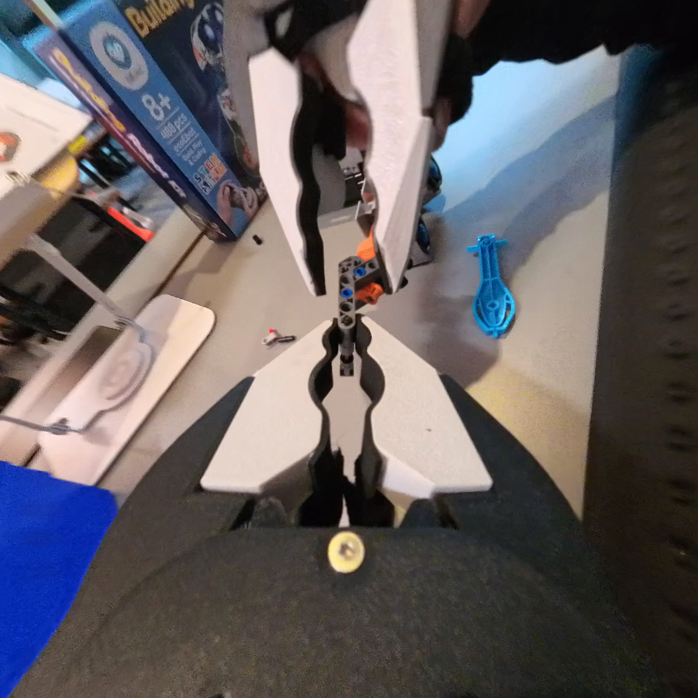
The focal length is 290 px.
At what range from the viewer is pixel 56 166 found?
27.1 centimetres

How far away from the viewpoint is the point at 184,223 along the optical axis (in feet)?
1.76

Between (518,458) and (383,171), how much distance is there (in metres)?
0.11

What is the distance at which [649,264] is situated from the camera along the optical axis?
0.16 meters

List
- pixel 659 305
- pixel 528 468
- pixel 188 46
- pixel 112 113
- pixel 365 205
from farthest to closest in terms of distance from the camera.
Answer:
1. pixel 188 46
2. pixel 112 113
3. pixel 365 205
4. pixel 659 305
5. pixel 528 468

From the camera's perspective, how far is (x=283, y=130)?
12.6cm

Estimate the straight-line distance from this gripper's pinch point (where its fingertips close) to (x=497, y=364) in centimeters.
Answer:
10.4

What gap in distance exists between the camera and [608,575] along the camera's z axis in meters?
0.12

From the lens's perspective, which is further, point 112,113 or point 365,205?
point 112,113

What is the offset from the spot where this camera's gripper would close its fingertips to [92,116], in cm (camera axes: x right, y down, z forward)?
(-26.7, -22.6, 15.2)

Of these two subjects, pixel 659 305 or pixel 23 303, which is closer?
pixel 659 305

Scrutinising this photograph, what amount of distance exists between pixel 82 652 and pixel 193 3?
519 mm

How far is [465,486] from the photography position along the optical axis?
0.06 metres

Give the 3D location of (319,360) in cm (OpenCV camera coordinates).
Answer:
(-1.0, 0.4, 10.2)

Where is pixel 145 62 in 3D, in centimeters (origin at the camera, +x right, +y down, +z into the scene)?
(-20.2, -28.5, 29.1)

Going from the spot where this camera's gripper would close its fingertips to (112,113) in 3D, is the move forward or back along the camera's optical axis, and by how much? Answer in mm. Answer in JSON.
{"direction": "forward", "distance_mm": 139}

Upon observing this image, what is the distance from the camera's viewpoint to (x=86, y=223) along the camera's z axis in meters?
1.16

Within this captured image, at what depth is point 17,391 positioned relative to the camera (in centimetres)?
227.2

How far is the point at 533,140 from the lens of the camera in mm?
273

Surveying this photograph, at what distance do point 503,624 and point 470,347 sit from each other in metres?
0.17

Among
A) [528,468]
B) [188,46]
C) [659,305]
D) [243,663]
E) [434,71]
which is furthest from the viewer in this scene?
[188,46]

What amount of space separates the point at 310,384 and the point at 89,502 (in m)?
0.27

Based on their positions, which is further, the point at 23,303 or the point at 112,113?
the point at 23,303

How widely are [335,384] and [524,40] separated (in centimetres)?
25.4

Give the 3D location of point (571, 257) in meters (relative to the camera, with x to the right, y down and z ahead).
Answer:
(0.154, -0.063, 0.202)

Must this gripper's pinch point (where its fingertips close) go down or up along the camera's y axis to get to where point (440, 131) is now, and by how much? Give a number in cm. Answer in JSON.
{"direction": "up", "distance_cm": 7.7}

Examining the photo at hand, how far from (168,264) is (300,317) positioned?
1.075 feet
